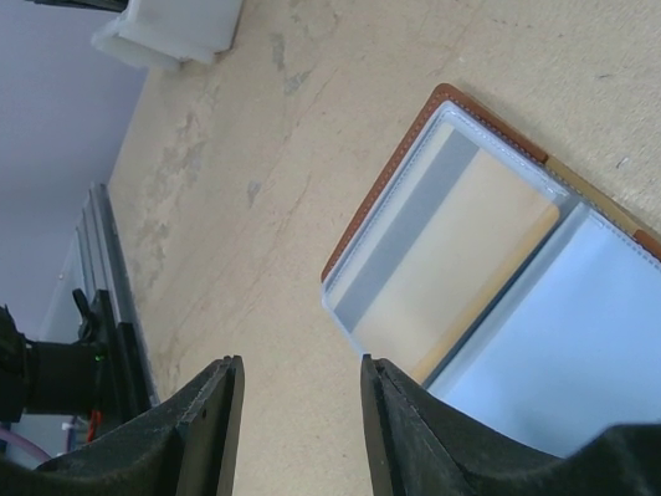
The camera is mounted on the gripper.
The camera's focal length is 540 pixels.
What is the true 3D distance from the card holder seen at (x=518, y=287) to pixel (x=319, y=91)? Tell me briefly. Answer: Looks like 17.8 centimetres.
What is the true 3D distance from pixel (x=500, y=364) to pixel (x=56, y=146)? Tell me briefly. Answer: Looks like 63.3 centimetres.
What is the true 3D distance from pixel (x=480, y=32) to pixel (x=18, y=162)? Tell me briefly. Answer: Looks like 60.6 centimetres.
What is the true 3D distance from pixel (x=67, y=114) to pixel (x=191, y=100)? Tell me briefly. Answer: Looks like 25.4 centimetres.
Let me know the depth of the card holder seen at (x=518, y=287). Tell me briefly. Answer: 16.4 centimetres or so.
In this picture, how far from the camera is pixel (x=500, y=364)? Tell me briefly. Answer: About 16.3 centimetres from the camera.
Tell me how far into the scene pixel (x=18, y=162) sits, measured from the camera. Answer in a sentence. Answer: It's about 63.2 centimetres away.
